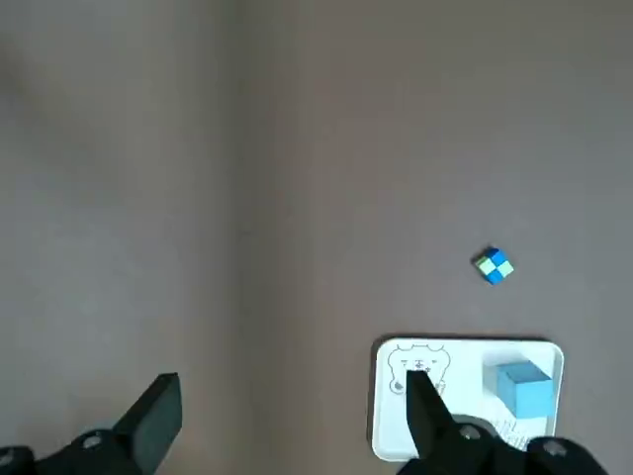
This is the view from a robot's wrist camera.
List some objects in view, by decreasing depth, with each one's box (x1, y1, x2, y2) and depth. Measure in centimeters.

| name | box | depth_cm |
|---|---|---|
| white tray | [371, 337, 564, 462] | 63.3 |
| blue white checkered cube | [475, 247, 514, 285] | 58.9 |
| blue cube | [497, 361, 555, 419] | 57.3 |

